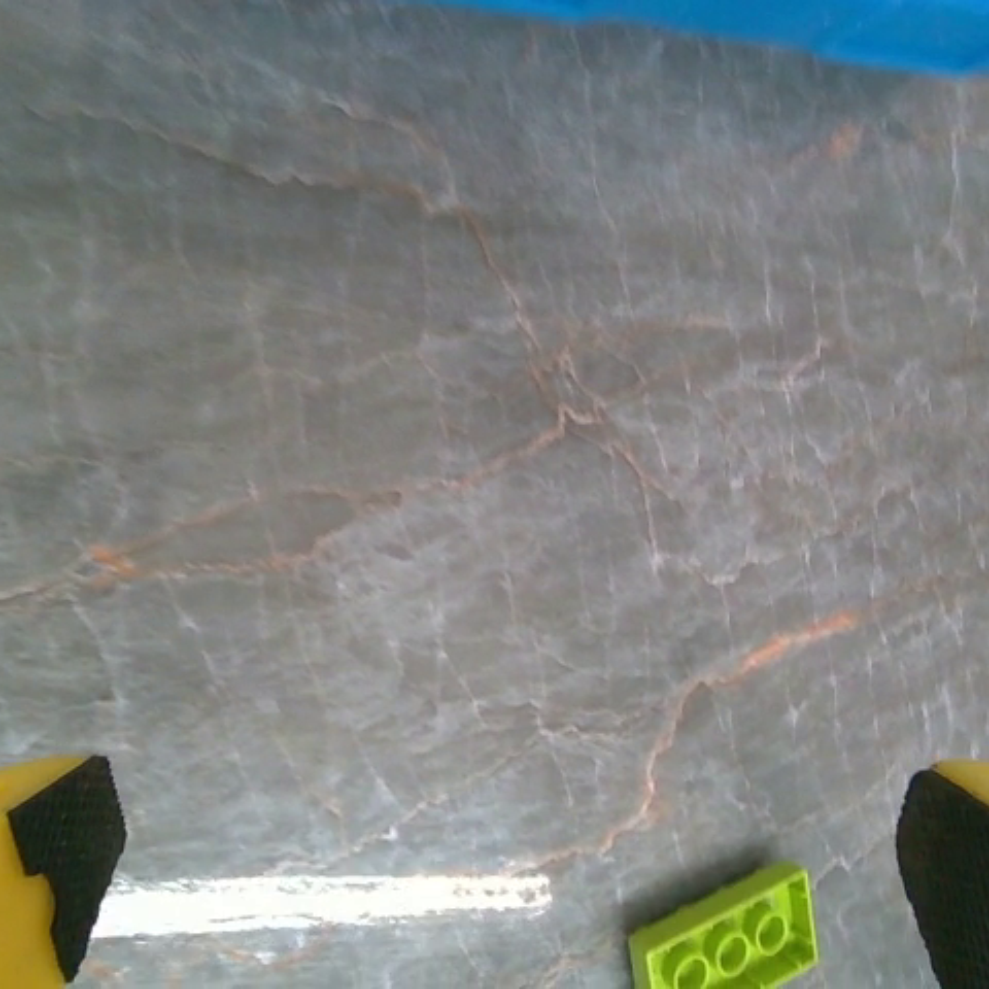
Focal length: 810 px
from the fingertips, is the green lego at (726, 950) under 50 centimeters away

yes

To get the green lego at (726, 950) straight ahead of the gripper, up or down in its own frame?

down

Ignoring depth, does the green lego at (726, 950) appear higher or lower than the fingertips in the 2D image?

lower

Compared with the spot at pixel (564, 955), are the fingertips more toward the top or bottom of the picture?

top

